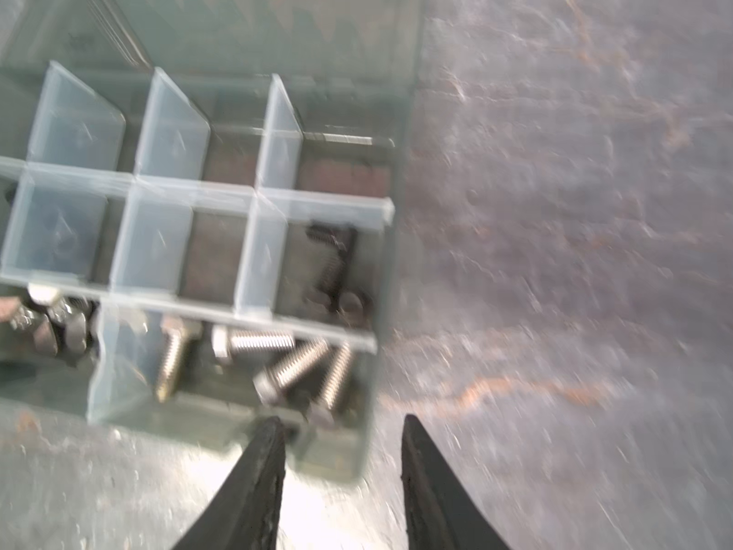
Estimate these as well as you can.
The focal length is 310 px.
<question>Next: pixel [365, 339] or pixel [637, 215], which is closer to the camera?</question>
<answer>pixel [365, 339]</answer>
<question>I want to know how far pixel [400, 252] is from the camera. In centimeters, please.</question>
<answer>21.1 centimetres</answer>
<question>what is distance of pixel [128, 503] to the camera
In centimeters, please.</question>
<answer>20.2 centimetres</answer>
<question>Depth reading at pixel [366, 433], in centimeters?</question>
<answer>15.7 centimetres</answer>
